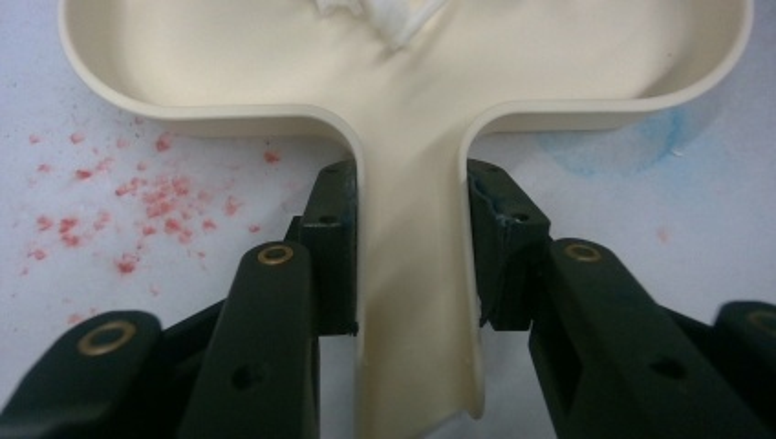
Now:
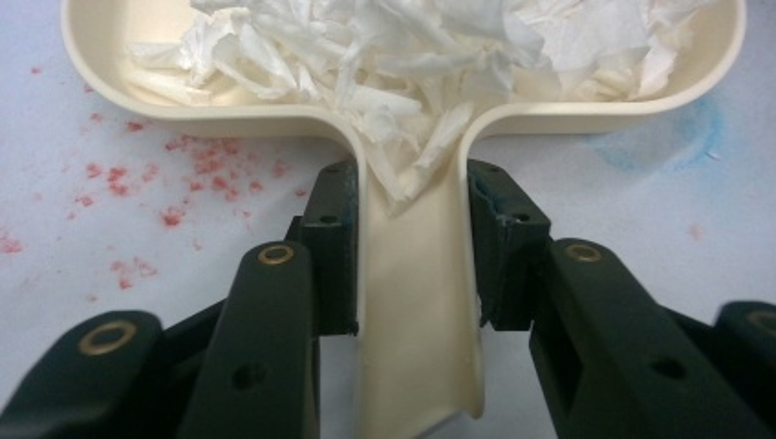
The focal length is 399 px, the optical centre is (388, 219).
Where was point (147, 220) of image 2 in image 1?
[104, 266]
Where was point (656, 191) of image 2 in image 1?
[619, 195]
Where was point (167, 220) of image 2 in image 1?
[124, 265]
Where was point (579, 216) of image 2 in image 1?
hidden
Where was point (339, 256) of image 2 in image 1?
on the gripper
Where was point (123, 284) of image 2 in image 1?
hidden
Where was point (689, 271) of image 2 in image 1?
[658, 276]
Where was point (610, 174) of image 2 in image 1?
[571, 182]
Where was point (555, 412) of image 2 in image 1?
on the gripper
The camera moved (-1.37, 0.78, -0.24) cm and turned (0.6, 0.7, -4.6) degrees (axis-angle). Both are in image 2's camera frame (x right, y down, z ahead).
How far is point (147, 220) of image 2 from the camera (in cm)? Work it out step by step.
In image 1: (104, 266)
Lens distortion: small
Without the rotation = (104, 266) rotated by (-0.6, -0.7, 4.6) degrees = (93, 247)
Parallax in x = 93 - 147 = -54 px
Pixels from centre = 93 - 388 = -295 px
Depth = (focal length · move right - pixels from centre · move ahead) / parallax = (399 · (-1.37) - (-295) · (-0.24)) / (-54) = (-546.63 - 70.8) / (-54) = -617.43 / (-54) = 11.4 cm
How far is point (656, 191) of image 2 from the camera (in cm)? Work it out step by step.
In image 1: (619, 195)
Lens distortion: small
Without the rotation = (619, 195) rotated by (-0.6, -0.7, 4.6) degrees = (613, 218)
Parallax in x = 613 - 656 = -43 px
Pixels from centre = 613 - 388 = 225 px
Depth = (focal length · move right - pixels from centre · move ahead) / parallax = (399 · (-1.37) - 225 · (-0.24)) / (-43) = (-546.63 - (-54)) / (-43) = -492.63 / (-43) = 11.5 cm
